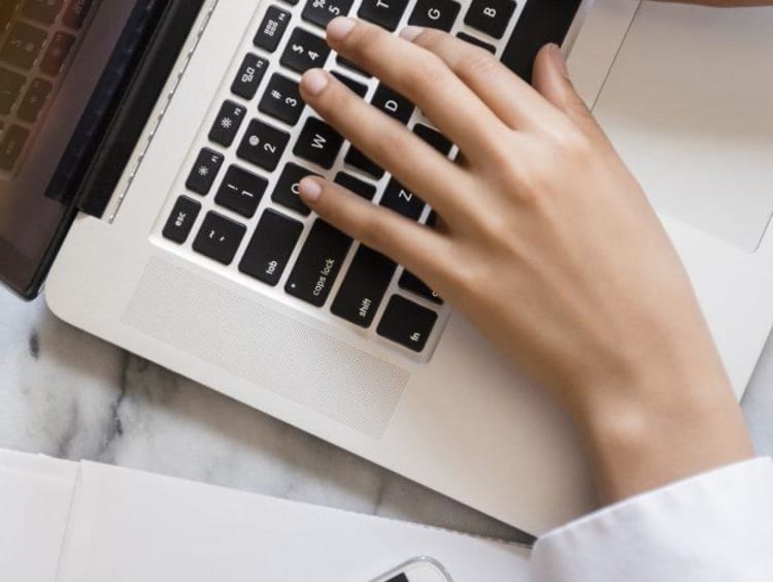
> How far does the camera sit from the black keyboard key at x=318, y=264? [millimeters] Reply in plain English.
Estimated at 507 millimeters.
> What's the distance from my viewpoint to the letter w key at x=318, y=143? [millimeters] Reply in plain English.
Approximately 511 millimeters.
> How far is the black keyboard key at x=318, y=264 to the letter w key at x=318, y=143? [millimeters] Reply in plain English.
~44 millimeters
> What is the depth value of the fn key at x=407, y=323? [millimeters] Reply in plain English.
Somewhere near 504 millimeters.
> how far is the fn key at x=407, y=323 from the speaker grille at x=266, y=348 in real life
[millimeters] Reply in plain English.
roughly 53 millimeters
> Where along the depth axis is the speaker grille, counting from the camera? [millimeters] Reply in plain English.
511 millimeters.
